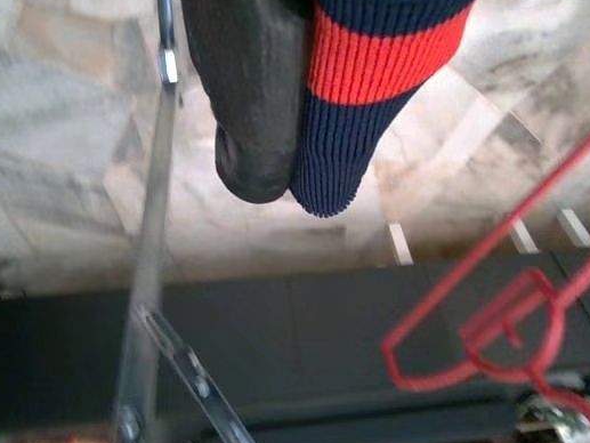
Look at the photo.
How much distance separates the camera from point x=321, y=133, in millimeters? Its depth is about 72 millimeters.
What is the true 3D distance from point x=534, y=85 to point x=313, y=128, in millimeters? I get 1191 millimeters.
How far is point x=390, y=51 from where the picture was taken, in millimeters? Maybe 77 millimeters.
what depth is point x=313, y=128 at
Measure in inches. 2.8 inches, roughly.
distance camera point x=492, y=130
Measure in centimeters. It's roughly 117.5 centimeters from the lens.
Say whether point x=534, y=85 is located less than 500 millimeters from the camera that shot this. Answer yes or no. No.
